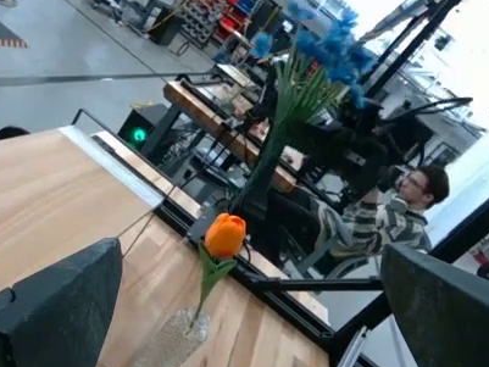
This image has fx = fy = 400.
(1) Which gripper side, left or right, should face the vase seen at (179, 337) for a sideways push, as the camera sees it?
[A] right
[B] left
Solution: B
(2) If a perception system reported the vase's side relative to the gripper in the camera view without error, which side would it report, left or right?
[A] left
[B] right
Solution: A
